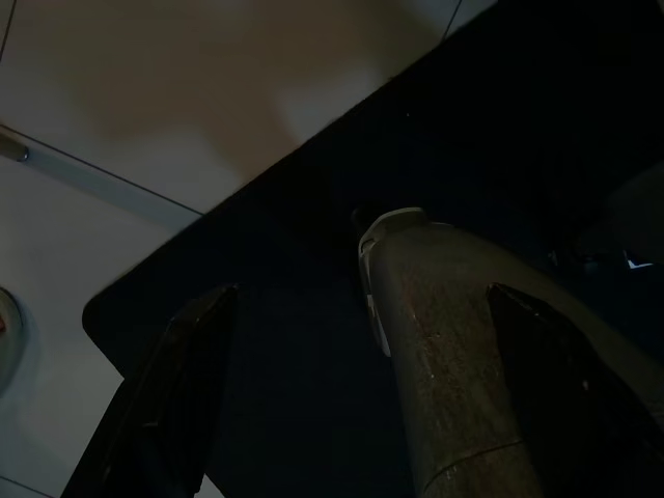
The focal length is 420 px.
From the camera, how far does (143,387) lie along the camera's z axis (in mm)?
69

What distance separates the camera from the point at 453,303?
12.9cm

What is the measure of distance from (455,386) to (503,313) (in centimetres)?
2.3

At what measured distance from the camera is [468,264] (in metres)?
0.148

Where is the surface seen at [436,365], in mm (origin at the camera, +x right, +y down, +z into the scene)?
(28, 32, 113)

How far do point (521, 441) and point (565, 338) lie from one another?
2.9cm

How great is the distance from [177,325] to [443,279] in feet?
0.300

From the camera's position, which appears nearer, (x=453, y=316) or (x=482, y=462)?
(x=482, y=462)

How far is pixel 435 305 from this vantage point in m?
0.131

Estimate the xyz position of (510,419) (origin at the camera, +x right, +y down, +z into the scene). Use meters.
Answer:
(0.041, 0.040, 0.095)

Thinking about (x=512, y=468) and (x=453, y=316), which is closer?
(x=512, y=468)

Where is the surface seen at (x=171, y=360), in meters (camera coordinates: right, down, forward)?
(-0.030, 0.021, 0.074)

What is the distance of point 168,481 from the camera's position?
0.231 feet

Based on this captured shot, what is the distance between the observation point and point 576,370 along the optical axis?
0.246 ft

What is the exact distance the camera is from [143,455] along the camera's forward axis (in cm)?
6.5

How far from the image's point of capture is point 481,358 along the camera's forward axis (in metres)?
0.109

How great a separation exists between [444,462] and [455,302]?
4.9 centimetres

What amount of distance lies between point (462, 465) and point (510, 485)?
0.035ft

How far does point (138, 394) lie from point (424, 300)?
0.306 ft

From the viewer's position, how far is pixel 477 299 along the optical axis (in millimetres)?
127
